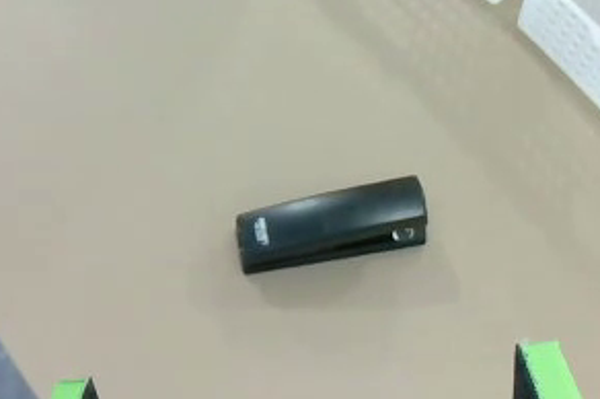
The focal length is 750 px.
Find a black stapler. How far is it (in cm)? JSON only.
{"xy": [331, 225], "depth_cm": 43.4}
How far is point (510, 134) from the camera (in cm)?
50.2
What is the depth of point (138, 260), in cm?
47.5
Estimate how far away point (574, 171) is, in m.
0.489
